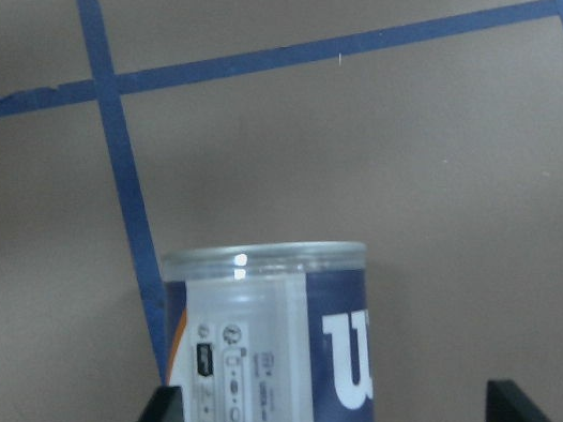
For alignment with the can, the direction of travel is left.
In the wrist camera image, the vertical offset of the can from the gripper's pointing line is 3 cm up.
